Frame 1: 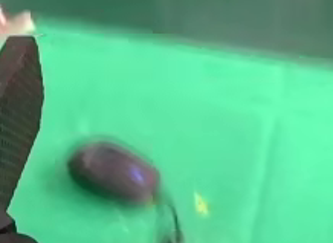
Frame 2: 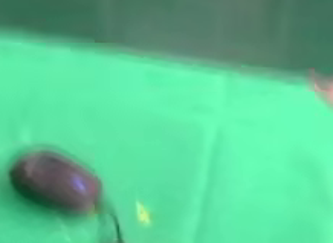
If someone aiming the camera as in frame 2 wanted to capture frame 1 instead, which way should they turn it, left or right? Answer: left
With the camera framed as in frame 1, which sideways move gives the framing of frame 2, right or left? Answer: right
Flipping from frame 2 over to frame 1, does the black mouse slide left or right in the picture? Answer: right
